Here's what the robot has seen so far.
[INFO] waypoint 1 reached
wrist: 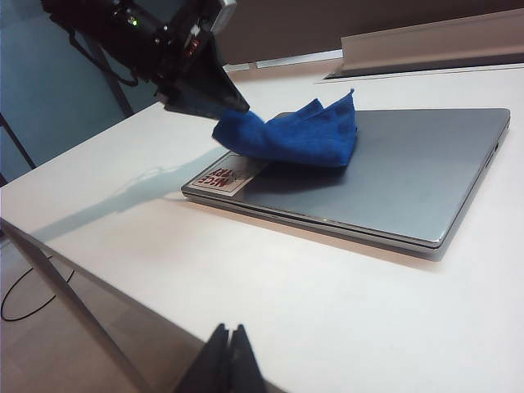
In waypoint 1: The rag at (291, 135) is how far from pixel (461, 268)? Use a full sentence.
Measured in 3D, the distance from pixel (461, 268) to the rag at (291, 135) is 26.1 centimetres.

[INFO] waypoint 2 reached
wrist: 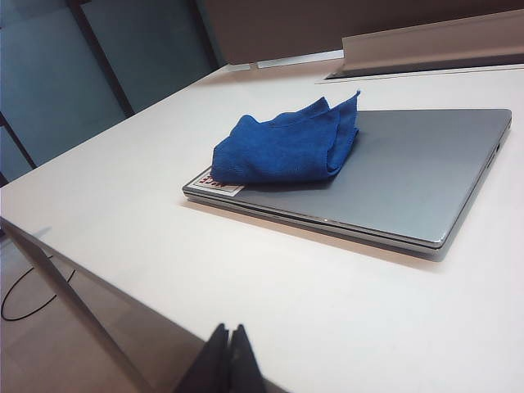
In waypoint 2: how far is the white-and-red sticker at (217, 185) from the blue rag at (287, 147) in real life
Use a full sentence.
The distance from the blue rag at (287, 147) to the white-and-red sticker at (217, 185) is 9.7 centimetres.

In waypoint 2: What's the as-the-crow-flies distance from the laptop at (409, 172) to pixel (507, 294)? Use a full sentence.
A straight line from the laptop at (409, 172) to pixel (507, 294) would be 14.9 centimetres long.

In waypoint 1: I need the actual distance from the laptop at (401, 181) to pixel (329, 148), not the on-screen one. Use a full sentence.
From the laptop at (401, 181) to pixel (329, 148) it is 9.0 centimetres.

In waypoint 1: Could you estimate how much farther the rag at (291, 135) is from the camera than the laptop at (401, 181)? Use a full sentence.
The depth of the rag at (291, 135) exceeds that of the laptop at (401, 181) by 11.7 centimetres.

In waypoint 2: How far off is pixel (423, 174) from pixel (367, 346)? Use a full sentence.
Measured point to point, pixel (367, 346) and pixel (423, 174) are 18.3 centimetres apart.

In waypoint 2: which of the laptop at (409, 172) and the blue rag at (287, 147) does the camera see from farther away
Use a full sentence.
Of the laptop at (409, 172) and the blue rag at (287, 147), the one sitting further away is the blue rag.

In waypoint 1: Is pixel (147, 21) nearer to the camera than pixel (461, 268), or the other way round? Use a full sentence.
Out of pixel (461, 268) and pixel (147, 21), closest to the camera is pixel (461, 268).

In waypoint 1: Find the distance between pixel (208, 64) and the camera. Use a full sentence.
From where the picture was taken, pixel (208, 64) is about 39.0 centimetres away.

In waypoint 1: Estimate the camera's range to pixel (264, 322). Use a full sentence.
The distance between the lens and pixel (264, 322) is 28.0 centimetres.

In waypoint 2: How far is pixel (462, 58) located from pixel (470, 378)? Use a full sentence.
Measured in 3D, the distance from pixel (462, 58) to pixel (470, 378) is 61.0 centimetres.

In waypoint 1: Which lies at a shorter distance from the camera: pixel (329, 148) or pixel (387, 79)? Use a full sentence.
Checking pixel (329, 148) against pixel (387, 79), the one with less depth is pixel (329, 148).

